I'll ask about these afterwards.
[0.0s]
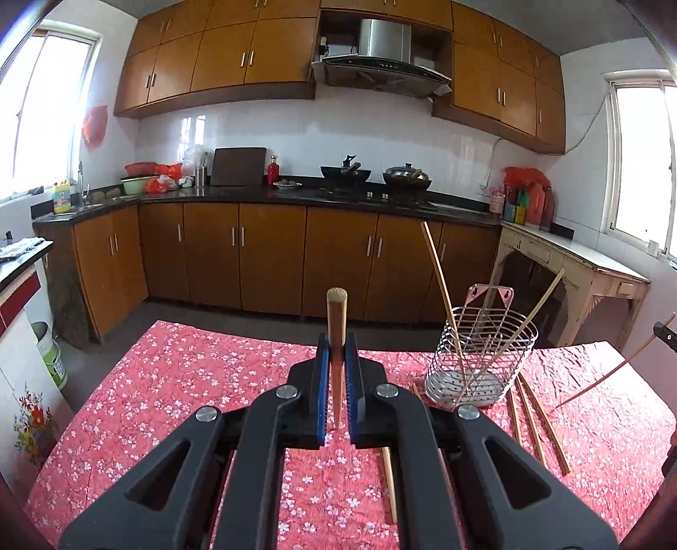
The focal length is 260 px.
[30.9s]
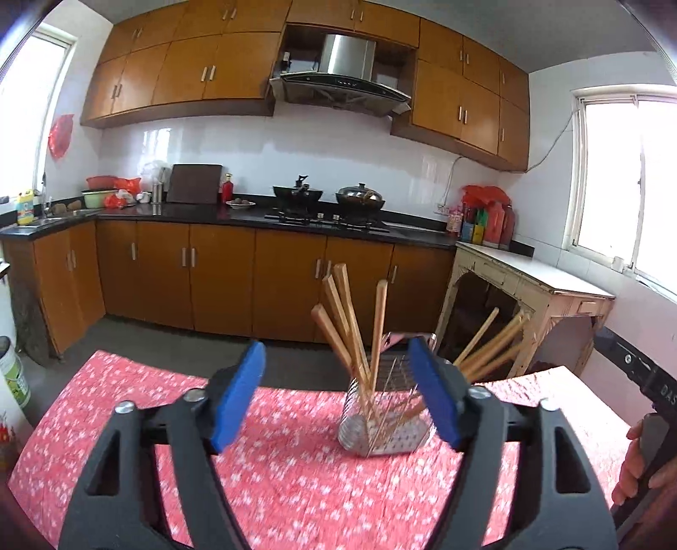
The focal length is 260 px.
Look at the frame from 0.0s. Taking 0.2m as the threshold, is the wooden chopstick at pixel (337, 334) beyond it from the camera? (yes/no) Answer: no
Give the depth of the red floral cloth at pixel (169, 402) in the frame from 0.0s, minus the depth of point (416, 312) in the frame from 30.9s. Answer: -1.33m
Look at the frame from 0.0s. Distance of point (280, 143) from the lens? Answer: 1.69m
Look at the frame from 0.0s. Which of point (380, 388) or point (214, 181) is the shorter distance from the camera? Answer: point (380, 388)
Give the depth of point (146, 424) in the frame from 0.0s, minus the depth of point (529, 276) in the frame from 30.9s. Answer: -0.62m
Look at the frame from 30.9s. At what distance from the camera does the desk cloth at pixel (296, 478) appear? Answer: 0.25m
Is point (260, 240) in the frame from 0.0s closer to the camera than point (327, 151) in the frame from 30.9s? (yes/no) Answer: yes
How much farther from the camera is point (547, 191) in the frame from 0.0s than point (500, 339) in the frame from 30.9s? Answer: 1.20m
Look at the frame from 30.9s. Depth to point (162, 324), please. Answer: 1.38m
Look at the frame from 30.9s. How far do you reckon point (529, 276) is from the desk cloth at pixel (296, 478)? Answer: 1.04m
